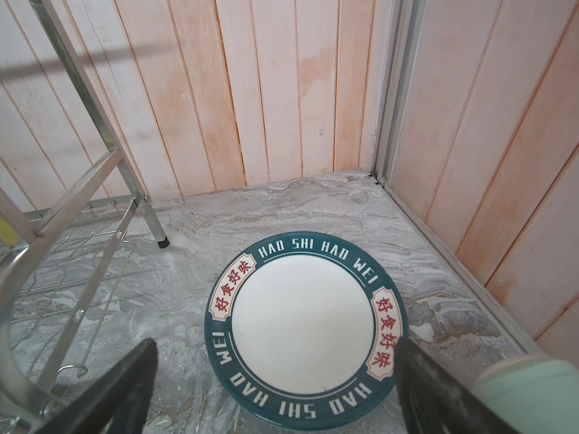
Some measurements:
Does the gap between the lens and the lettered green-rim plate at <305, 323> exceed 60 centimetres? no
The spot at pixel <187, 420>: how much farther than the spot at pixel <511, 386>, in cm? Use a full sentence. The depth gap between the spot at pixel <511, 386> and the farther spot at pixel <187, 420> is 5.8 centimetres.
Which sits further from the lens, the spot at pixel <200, 175> or the spot at pixel <250, 18>? Use a full sentence. Ranking the spot at pixel <250, 18> and the spot at pixel <200, 175> by depth, the farther comes out as the spot at pixel <200, 175>.
Work out how far the lettered green-rim plate at <305, 323> is from the spot at pixel <250, 18>. Answer in cm. Use a full sentence. Measured in 3D, the distance from the lettered green-rim plate at <305, 323> to the spot at pixel <250, 18> is 40.9 centimetres.
Which is farther from the spot the photo was taken from, the spot at pixel <89, 404> or the spot at pixel <446, 194>? Use a full sentence. Of the spot at pixel <89, 404> and the spot at pixel <446, 194>, the one farther from the camera is the spot at pixel <446, 194>.
Please tell me the depth of the spot at pixel <517, 38> as seen from the camera. Answer in cm. Use a full sentence. Measured from the camera, the spot at pixel <517, 38> is 25.9 centimetres away.
What distance is there between the spot at pixel <446, 194> and the spot at pixel <200, 175>, in cm? Use a full sentence. The direct distance between the spot at pixel <446, 194> and the spot at pixel <200, 175> works out to 43.0 centimetres.
How far apart are the spot at pixel <511, 386> and the spot at pixel <187, 420> in real space, point to point, in cm? Use a full sentence. Measured point to point, the spot at pixel <511, 386> and the spot at pixel <187, 420> are 22.9 centimetres apart.
